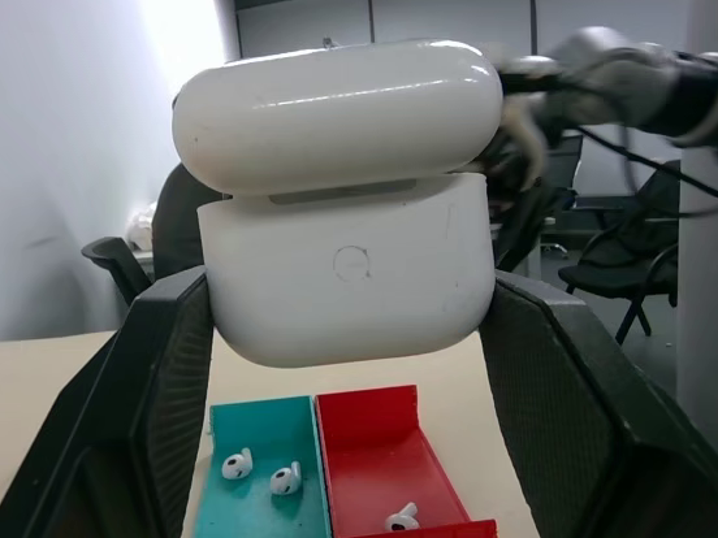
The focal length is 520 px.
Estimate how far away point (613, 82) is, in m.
0.346
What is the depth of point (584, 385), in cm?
6.2
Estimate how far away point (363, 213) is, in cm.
8.7
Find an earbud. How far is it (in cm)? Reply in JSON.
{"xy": [238, 464], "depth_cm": 36.7}
